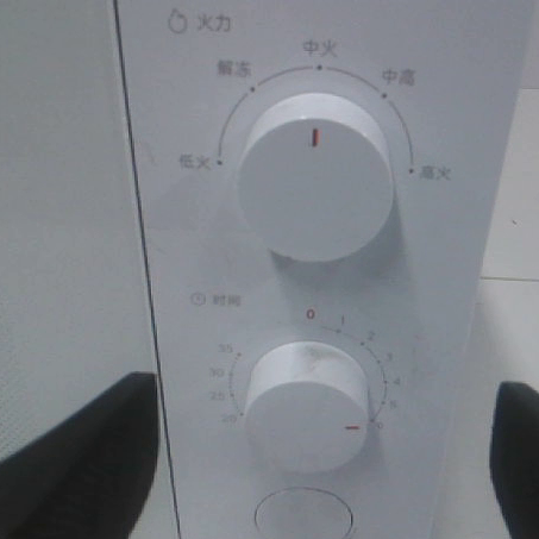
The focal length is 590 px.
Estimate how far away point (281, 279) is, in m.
0.164
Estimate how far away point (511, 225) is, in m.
0.529
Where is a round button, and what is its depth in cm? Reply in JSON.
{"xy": [305, 521], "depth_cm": 21.4}
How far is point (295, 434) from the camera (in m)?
0.173
